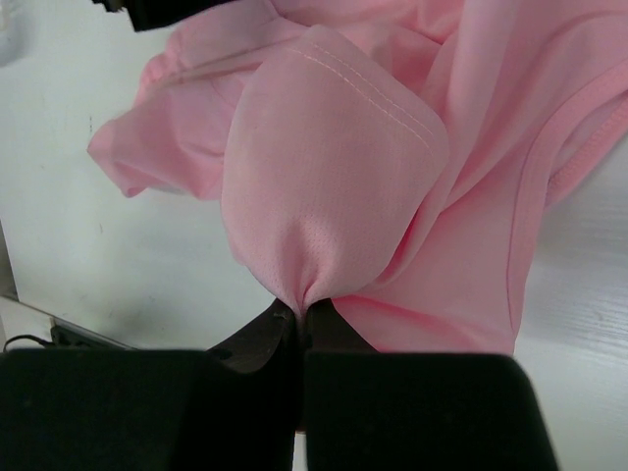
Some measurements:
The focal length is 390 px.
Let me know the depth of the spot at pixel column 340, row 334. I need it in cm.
~8.9 centimeters.

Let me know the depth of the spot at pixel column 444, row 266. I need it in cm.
~26.3 centimeters.

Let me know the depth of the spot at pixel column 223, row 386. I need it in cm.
~4.1 centimeters.

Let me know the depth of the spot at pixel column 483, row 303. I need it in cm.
~26.5 centimeters.

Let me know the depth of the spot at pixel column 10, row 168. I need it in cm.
~59.5 centimeters.

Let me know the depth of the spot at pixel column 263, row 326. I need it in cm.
~9.3 centimeters.

